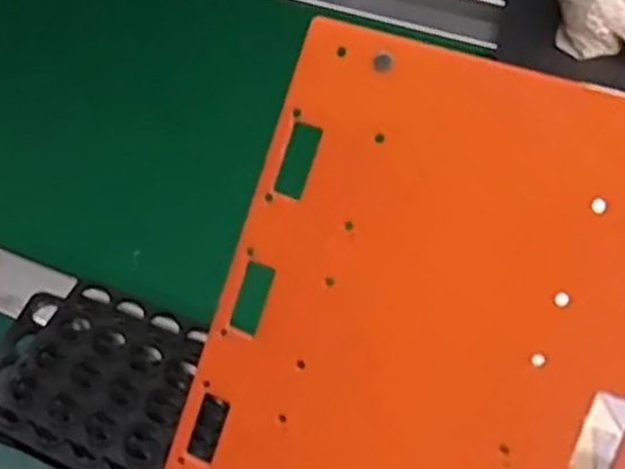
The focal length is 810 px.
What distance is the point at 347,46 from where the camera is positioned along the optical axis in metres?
0.326

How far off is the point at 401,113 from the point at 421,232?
47 millimetres

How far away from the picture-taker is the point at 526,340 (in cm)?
32.6

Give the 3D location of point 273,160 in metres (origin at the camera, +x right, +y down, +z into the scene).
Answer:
(-0.016, -0.030, 0.335)

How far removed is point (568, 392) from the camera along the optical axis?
324mm

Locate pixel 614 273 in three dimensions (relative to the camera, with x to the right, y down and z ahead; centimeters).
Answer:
(10.4, 1.3, 31.8)

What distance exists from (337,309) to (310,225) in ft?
0.115

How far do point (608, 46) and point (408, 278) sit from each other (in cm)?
49.1

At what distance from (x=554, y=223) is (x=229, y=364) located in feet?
0.449

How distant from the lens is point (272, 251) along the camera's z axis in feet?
1.105

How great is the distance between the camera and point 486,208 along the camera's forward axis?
325 millimetres

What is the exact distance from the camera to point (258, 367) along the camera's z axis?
341 mm

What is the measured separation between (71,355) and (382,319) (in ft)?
0.665

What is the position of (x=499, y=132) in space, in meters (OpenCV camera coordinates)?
(0.067, -0.038, 0.320)

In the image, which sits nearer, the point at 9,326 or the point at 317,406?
the point at 317,406

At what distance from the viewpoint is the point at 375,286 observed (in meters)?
0.334

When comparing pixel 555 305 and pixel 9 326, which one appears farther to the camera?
pixel 9 326

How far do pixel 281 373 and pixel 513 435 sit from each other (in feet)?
0.290

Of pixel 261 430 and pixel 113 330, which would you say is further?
pixel 113 330

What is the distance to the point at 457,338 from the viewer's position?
0.331 m

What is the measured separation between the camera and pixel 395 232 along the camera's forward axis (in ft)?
1.084
